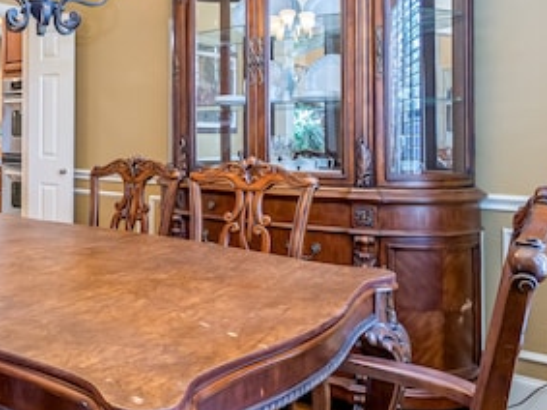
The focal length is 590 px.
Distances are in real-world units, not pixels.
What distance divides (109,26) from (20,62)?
173cm

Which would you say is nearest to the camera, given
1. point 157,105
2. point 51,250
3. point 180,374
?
point 180,374

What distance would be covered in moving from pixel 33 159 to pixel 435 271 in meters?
2.63

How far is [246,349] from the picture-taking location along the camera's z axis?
990 mm

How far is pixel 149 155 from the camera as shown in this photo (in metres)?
3.62

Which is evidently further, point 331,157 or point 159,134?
point 159,134

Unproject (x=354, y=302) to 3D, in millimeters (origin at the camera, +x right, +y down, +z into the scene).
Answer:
(156, 200, 1341)

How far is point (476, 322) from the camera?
2794 mm

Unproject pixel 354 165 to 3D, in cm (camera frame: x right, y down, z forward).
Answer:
(31, -17, 255)

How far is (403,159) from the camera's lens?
2575mm

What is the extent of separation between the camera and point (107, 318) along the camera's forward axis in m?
1.08

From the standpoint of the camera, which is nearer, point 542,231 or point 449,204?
point 542,231

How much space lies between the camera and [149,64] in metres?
3.57

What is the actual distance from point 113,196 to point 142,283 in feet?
8.20

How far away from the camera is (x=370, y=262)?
2522 mm

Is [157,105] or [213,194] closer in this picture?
[213,194]

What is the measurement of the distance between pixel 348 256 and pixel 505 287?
1.60 meters

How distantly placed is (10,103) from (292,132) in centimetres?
340

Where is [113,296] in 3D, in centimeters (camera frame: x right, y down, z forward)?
(-34, 20, 123)

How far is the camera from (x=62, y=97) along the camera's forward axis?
3685 mm

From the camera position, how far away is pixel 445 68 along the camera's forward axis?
2.68m

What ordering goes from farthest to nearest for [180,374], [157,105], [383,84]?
[157,105] > [383,84] > [180,374]

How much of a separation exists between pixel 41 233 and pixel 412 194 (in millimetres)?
1447
